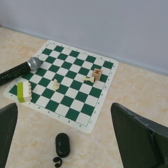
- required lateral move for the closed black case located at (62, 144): left
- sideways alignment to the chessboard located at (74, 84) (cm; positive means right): 2.7
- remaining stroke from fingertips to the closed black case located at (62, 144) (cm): 7.5
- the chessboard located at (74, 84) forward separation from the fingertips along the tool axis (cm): 29.7
